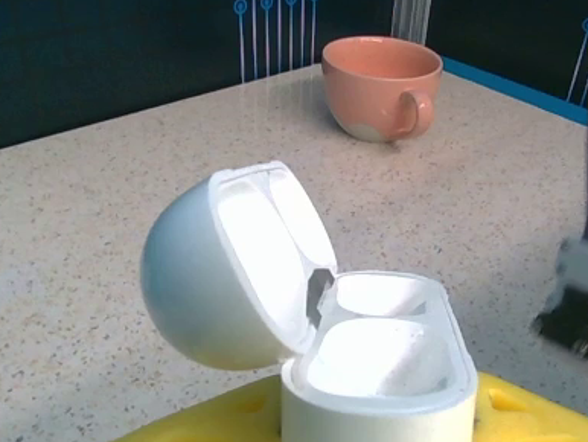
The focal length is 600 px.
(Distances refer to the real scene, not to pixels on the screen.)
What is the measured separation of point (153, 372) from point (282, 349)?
0.998 ft

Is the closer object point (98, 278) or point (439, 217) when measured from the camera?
point (98, 278)

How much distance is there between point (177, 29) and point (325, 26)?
0.212 m

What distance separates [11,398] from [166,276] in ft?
1.039

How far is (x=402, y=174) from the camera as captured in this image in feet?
1.740

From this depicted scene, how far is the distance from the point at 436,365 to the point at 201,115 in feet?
1.897

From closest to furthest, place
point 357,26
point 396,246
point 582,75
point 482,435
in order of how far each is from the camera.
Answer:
point 482,435 → point 396,246 → point 582,75 → point 357,26

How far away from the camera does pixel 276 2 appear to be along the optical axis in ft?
2.242

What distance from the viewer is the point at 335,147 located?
0.569m

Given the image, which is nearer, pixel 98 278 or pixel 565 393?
pixel 565 393

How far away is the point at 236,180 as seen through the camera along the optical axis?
72mm

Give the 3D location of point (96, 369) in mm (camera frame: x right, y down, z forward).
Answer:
(-108, 82, 349)

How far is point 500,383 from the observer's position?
79 mm

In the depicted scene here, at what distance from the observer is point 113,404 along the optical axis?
33.0cm

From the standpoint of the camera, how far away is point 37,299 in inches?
15.58

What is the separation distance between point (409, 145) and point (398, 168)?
0.160 ft

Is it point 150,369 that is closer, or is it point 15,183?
point 150,369

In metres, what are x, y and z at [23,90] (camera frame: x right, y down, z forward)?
(-0.238, -0.116, 0.551)

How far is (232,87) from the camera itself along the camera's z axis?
0.681m

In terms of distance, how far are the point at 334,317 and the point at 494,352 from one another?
0.309 m

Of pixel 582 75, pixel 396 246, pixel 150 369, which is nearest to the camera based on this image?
pixel 150 369

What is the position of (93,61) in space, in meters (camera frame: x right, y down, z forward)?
(-0.188, -0.151, 0.579)

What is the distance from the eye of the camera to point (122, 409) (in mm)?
328
